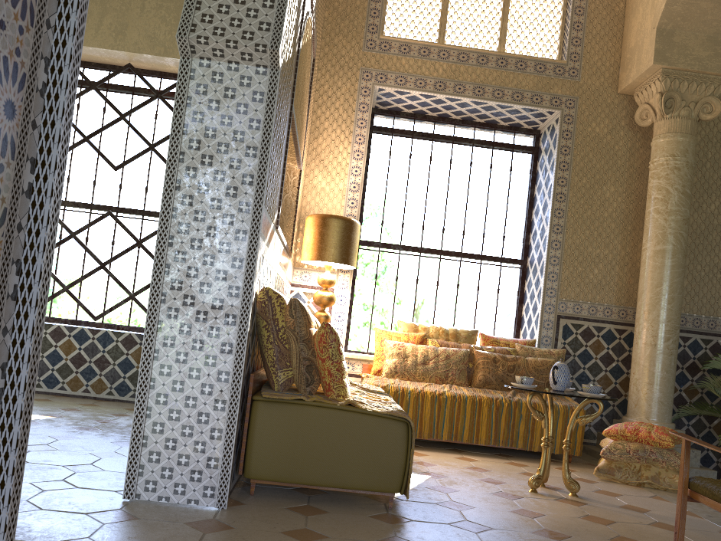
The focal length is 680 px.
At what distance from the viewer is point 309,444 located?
5.01 meters

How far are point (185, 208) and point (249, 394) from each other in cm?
143

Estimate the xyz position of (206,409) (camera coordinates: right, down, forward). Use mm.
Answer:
(-1063, 958, 4643)

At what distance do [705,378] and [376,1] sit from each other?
7.40 meters

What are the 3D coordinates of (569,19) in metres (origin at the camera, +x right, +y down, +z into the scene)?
(3.15, -3.78, 10.39)

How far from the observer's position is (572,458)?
890 centimetres

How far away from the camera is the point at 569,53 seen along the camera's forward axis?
10281mm

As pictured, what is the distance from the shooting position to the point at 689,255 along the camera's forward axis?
10092 mm

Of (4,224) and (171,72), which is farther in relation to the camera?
(171,72)

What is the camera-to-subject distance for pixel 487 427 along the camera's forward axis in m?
8.35

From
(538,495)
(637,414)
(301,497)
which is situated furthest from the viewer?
(637,414)

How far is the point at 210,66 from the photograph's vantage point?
4.87m

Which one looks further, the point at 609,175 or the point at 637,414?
the point at 609,175

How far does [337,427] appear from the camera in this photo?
5.04m

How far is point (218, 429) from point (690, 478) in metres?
3.07

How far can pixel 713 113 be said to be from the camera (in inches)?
366

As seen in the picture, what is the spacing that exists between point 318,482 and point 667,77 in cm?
742

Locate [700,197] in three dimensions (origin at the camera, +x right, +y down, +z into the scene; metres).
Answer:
(5.11, -1.10, 10.19)

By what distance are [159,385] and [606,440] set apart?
5700 mm

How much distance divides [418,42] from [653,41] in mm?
3237

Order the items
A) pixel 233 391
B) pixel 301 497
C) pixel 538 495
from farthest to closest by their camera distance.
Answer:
pixel 538 495 → pixel 301 497 → pixel 233 391

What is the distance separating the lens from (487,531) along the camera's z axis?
15.7ft

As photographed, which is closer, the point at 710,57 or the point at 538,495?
the point at 538,495
